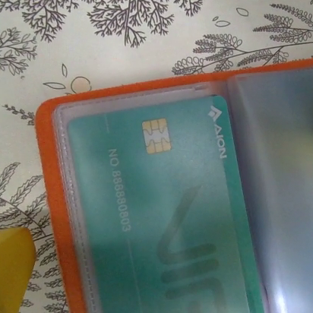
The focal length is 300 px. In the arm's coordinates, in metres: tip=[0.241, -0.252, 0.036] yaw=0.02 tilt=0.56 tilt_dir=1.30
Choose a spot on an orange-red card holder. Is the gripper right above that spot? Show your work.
Orange-red card holder: at (48, 176)
Spot straight below the gripper: (176, 232)
Gap right in the image ≈ -0.044 m
Gap up in the image ≈ 0.020 m
Image right, in the arm's axes = (cos(yaw), sin(yaw)) = (cos(0.02), sin(0.02)) = (1.000, 0.020)
Image up, in the arm's axes = (-sin(yaw), cos(yaw)) = (-0.020, 1.000)
Move = gap right * image right + gap up * image up = -0.044 * (1.000, 0.020) + 0.020 * (-0.020, 1.000) = (-0.044, 0.019) m
Target = tip + move = (0.241, -0.252) + (-0.044, 0.019) = (0.197, -0.233) m
Distance to move = sqrt((-0.044)^2 + 0.019^2) = 0.048 m
Lined up (within 0.02 m)? 0.048 >= 0.02, so no
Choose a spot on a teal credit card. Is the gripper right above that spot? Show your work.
Teal credit card: at (157, 206)
Spot straight below the gripper: (176, 232)
Gap right in the image ≈ -0.006 m
Gap up in the image ≈ 0.009 m
Image right, in the arm's axes = (cos(yaw), sin(yaw)) = (cos(0.02), sin(0.02)) = (1.000, 0.020)
Image up, in the arm's axes = (-sin(yaw), cos(yaw)) = (-0.020, 1.000)
Move = gap right * image right + gap up * image up = -0.006 * (1.000, 0.020) + 0.009 * (-0.020, 1.000) = (-0.006, 0.009) m
Target = tip + move = (0.241, -0.252) + (-0.006, 0.009) = (0.235, -0.243) m
Distance to move = sqrt((-0.006)^2 + 0.009^2) = 0.011 m
Lined up (within 0.02 m)? 0.011 < 0.02, so yes
